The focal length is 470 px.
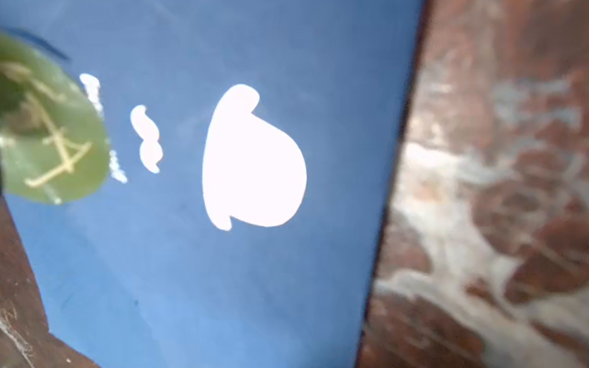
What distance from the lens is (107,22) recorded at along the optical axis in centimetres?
7.2

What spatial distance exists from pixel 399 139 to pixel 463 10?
1.6 centimetres

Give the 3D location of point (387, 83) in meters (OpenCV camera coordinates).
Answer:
(0.010, -0.011, 0.053)

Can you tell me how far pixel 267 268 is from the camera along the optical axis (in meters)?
0.081

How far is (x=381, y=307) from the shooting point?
7.2 cm

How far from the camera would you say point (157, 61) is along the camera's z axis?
0.232 feet

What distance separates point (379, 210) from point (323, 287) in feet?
0.062

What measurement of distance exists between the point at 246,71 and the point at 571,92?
3.8 centimetres

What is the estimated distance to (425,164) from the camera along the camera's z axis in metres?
0.056

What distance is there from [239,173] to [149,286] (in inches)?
1.96

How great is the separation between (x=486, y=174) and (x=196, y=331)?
77mm

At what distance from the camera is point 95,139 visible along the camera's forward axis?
0.288ft

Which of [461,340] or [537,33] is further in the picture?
[461,340]

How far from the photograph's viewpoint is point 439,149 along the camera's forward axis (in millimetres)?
54

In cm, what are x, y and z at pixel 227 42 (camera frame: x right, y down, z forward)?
(-0.9, -1.7, 6.2)

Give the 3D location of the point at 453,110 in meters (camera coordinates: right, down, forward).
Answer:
(0.017, -0.007, 0.051)

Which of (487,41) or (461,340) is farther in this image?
(461,340)

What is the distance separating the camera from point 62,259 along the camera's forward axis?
13.4 centimetres

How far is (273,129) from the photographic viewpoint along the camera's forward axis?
65mm

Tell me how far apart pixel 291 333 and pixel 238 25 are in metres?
0.052
